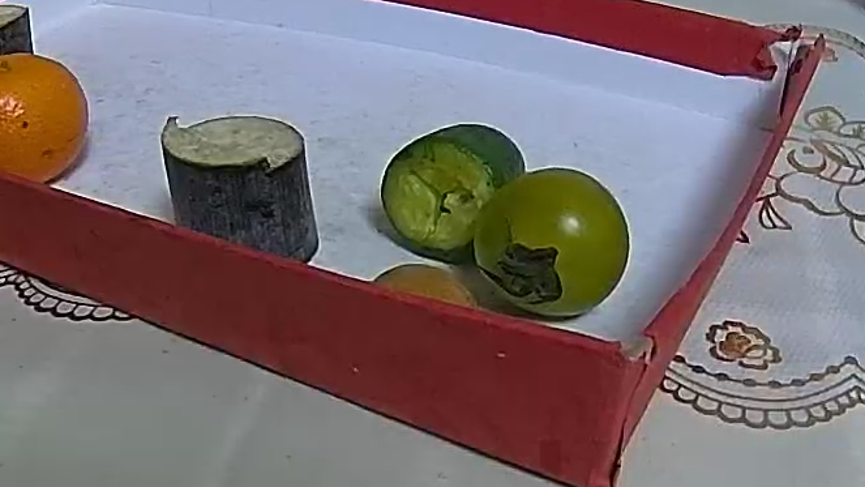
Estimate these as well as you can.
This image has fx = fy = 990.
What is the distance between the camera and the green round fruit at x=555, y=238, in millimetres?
The green round fruit at x=555, y=238 appears at a camera distance of 203 millimetres.
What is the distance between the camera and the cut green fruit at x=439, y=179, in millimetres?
The cut green fruit at x=439, y=179 appears at a camera distance of 233 millimetres.
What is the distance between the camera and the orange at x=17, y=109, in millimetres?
The orange at x=17, y=109 appears at a camera distance of 254 millimetres.
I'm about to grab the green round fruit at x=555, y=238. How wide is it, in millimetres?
A grasp on the green round fruit at x=555, y=238 requires a jaw opening of about 32 millimetres.
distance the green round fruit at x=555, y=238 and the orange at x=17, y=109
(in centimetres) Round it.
Between the green round fruit at x=555, y=238 and the orange at x=17, y=109, the distance is 15 centimetres.
